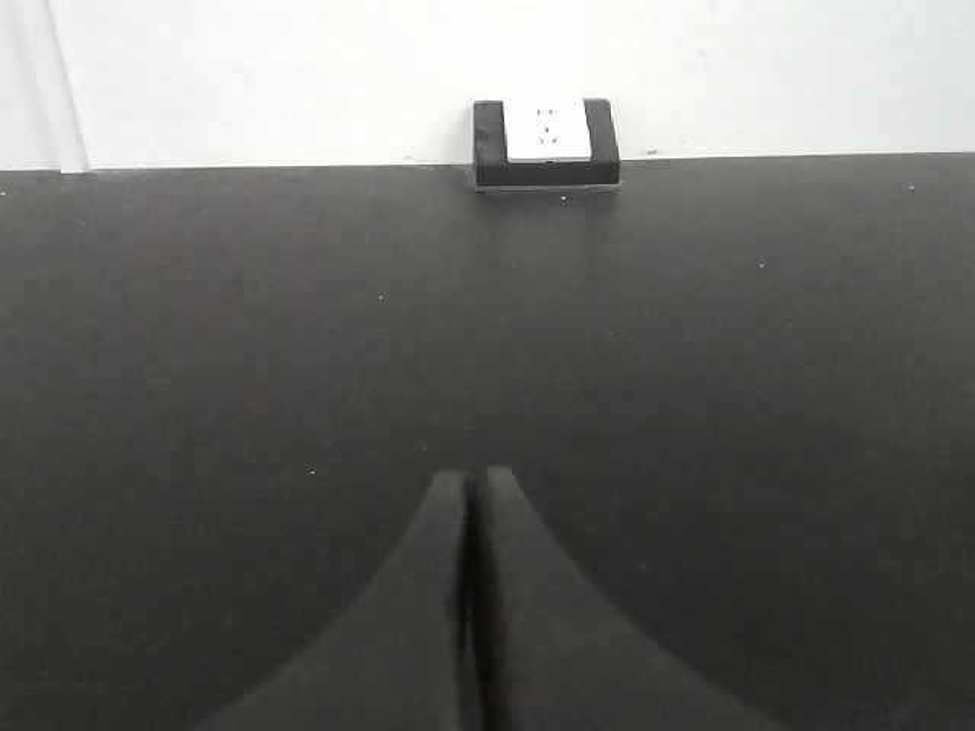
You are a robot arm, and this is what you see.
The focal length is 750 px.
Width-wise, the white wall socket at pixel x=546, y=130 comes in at 8.8 cm.
